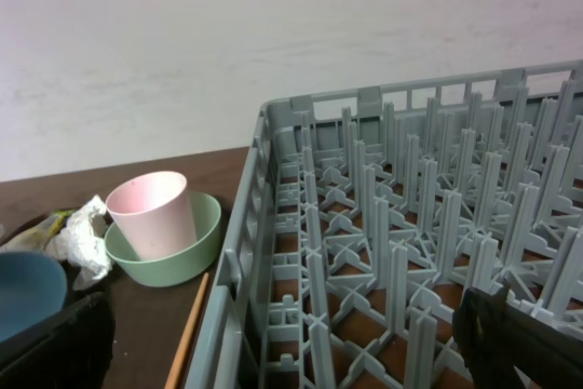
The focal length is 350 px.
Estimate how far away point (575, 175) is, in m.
0.375
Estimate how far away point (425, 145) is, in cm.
47.8
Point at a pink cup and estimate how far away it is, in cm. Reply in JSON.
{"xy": [158, 188], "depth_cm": 35.2}
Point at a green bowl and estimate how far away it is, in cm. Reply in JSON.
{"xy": [165, 271], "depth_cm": 31.6}
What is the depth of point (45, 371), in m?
0.070
